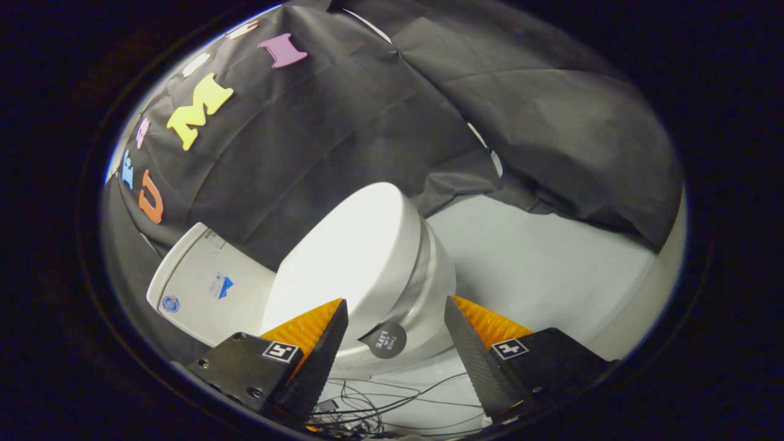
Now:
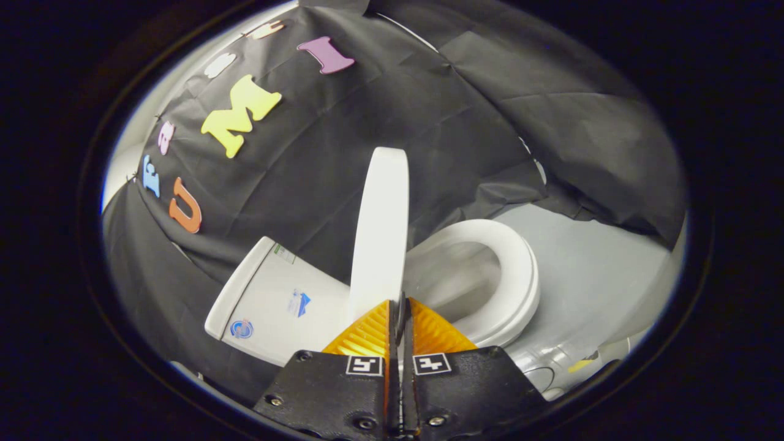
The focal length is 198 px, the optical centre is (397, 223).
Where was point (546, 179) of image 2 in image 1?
[501, 170]
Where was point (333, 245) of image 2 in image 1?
[276, 234]
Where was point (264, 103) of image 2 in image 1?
[218, 98]
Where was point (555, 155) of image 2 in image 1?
[503, 139]
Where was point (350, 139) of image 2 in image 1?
[294, 129]
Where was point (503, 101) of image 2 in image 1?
[448, 83]
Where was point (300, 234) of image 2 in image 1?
[246, 224]
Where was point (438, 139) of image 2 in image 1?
[381, 127]
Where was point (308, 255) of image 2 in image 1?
[255, 245]
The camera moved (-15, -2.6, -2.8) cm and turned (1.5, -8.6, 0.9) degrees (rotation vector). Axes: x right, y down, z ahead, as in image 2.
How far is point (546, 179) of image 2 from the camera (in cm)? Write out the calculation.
Match in image 1: (501, 170)
Lens distortion: too large to triangulate
Depth by eye ≈ 83.6 cm
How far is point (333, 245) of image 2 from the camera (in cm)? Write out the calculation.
Match in image 1: (276, 234)
Lens distortion: too large to triangulate
Depth by eye ≈ 102.6 cm
